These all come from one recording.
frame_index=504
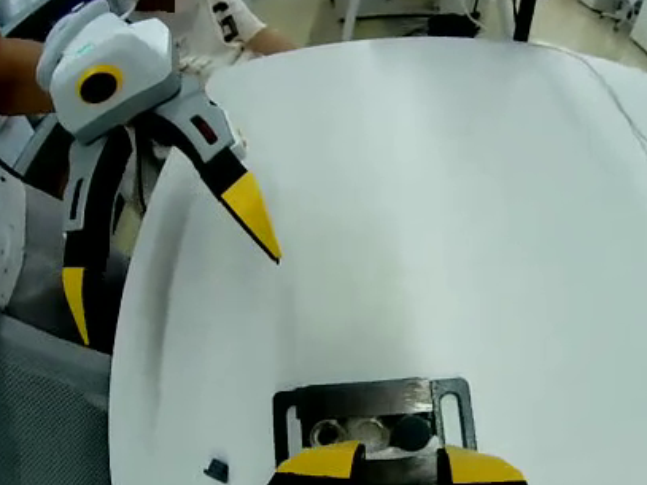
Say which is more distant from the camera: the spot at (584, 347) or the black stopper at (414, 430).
spot at (584, 347)
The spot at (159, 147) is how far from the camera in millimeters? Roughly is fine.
742
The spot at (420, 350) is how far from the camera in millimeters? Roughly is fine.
220
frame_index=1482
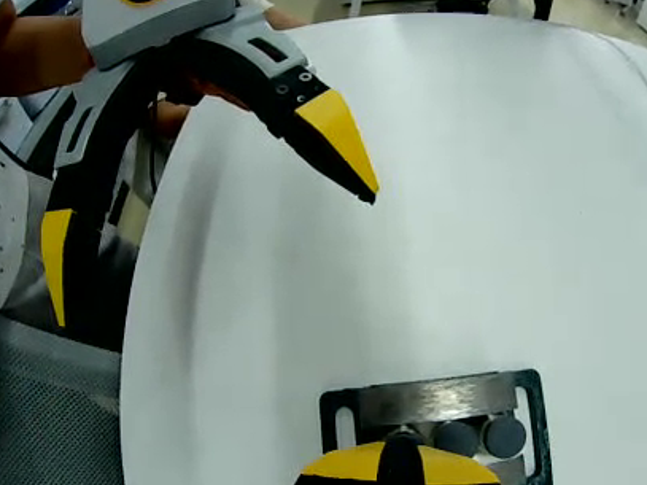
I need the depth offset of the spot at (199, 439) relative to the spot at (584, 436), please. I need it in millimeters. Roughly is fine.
60
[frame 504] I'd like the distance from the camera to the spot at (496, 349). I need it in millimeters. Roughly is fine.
207
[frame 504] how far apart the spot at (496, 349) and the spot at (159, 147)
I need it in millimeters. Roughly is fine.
817
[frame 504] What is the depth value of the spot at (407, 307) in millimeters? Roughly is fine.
238
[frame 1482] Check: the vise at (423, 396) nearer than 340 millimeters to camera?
yep
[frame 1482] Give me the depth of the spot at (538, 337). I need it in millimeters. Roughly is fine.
178
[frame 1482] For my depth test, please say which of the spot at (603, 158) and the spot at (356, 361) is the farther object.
spot at (603, 158)
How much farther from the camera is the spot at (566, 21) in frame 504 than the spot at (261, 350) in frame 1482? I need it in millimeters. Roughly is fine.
1746
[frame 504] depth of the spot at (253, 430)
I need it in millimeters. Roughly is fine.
214
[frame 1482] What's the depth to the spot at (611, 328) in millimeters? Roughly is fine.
165
